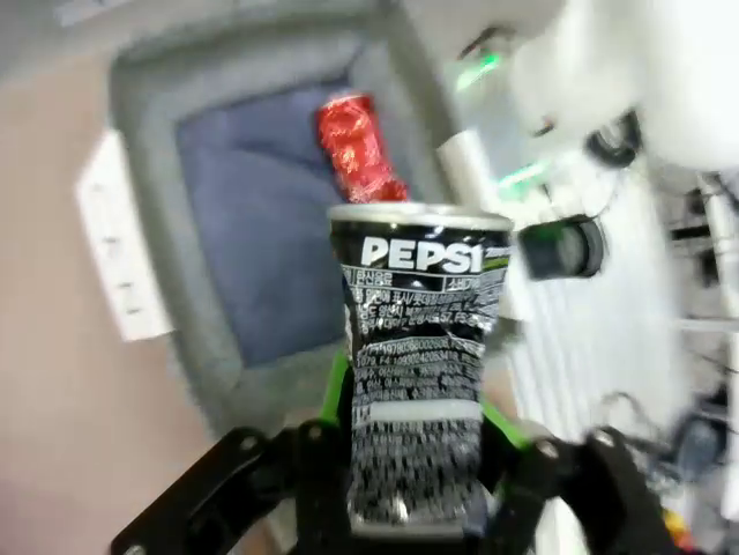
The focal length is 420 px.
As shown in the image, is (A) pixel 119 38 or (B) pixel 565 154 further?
(B) pixel 565 154

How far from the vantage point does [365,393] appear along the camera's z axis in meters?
0.107

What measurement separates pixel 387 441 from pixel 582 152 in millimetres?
641

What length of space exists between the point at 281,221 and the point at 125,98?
0.158 meters

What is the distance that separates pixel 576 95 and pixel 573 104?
1.2 cm

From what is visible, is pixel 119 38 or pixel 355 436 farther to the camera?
pixel 119 38

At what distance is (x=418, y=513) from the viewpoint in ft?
0.325

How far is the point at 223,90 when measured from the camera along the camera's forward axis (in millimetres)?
304

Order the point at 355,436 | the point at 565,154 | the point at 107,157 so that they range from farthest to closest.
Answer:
the point at 565,154 → the point at 107,157 → the point at 355,436

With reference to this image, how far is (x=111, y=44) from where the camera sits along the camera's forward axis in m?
0.297

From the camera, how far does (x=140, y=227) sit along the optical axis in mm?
214

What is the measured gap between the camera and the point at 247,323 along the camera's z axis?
0.320m

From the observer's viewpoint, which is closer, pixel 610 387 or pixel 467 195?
pixel 467 195

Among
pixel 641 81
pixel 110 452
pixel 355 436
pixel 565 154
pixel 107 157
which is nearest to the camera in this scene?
pixel 355 436

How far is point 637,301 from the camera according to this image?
0.604m

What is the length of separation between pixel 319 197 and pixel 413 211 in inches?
9.97

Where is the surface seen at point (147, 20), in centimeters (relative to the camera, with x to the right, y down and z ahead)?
(-21.5, -25.4, 30.6)

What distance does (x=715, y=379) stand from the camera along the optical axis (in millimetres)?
653

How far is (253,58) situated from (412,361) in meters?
0.295

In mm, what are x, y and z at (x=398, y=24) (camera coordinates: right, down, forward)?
(22, -194, 272)

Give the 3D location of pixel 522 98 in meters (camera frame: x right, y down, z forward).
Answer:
(0.151, -0.182, 0.367)

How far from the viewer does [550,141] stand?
1.307 feet

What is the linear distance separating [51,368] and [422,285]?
0.343 metres
